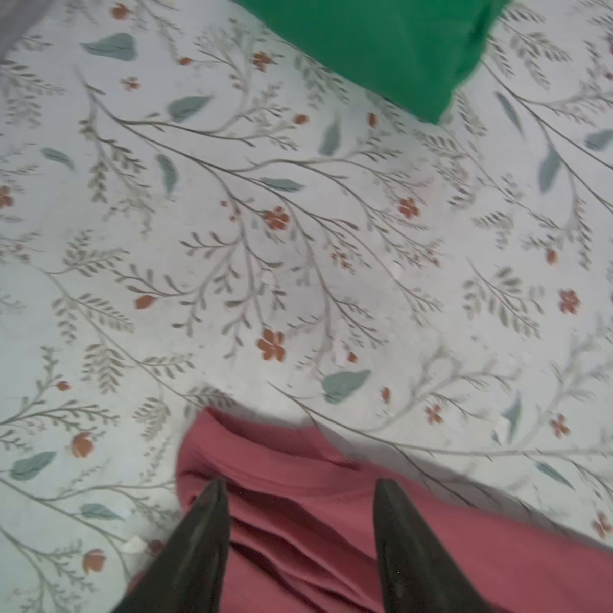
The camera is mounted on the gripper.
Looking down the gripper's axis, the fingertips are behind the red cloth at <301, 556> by 4.9 centimetres.
